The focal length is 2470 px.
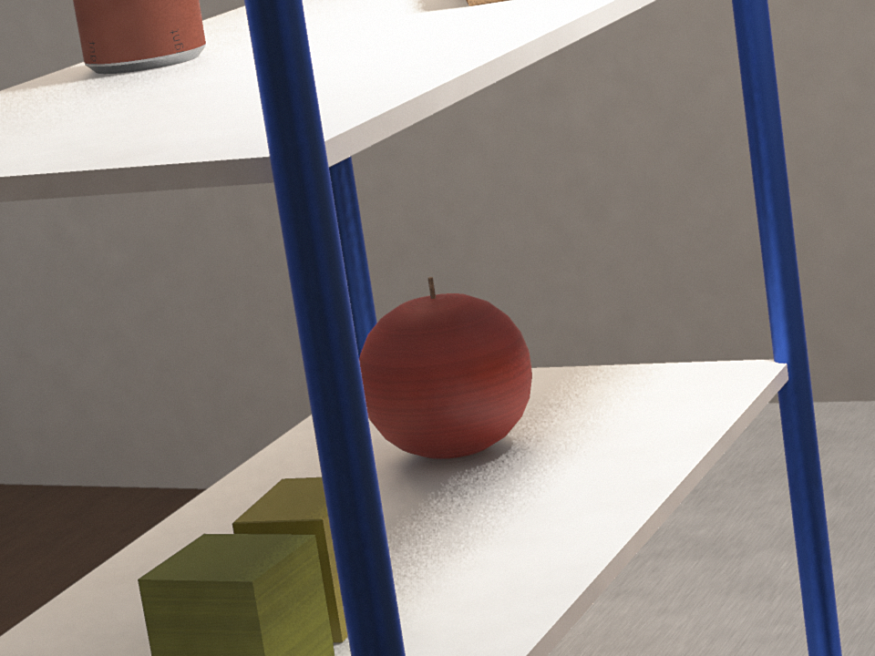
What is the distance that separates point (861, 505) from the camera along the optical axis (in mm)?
1732

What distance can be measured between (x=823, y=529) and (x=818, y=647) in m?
0.07

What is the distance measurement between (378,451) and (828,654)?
0.27m

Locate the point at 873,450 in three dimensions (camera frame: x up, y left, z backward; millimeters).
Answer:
(-92, -326, -1848)

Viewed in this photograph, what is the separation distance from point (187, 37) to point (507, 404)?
240 millimetres

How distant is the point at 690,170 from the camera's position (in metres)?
4.29

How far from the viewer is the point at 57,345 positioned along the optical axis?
506.8 cm

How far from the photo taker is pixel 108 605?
1.05m

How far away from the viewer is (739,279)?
430.5cm

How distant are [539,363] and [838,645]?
3235 millimetres

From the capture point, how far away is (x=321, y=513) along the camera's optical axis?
0.96m

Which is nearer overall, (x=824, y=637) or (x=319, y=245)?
(x=319, y=245)

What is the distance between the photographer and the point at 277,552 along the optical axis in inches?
36.62

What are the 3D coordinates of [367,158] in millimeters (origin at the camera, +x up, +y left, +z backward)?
(314, 130, -4595)

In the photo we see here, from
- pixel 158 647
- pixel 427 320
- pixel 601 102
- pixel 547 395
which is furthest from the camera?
pixel 601 102

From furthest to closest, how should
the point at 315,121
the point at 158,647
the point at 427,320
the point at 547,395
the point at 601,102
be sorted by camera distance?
1. the point at 601,102
2. the point at 547,395
3. the point at 427,320
4. the point at 158,647
5. the point at 315,121

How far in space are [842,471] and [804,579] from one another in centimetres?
52.2

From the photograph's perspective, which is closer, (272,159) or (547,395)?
(272,159)

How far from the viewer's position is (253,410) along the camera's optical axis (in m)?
4.88

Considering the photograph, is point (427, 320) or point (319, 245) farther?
point (427, 320)

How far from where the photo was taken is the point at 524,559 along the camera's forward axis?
3.389ft

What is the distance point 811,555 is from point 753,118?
0.23m

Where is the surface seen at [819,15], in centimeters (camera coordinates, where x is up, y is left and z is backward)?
(51.8, -63.4, -410.4)
